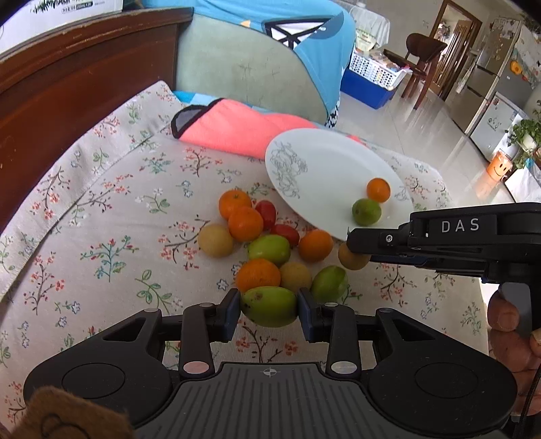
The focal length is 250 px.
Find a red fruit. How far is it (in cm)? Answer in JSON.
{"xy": [265, 208], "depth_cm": 23.9}
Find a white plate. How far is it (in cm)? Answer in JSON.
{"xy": [320, 171], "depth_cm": 31.0}
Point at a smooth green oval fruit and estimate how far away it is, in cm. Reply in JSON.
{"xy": [329, 285], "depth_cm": 19.5}
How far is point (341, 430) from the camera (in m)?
0.039
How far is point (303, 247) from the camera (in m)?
0.222
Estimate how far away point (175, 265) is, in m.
0.201
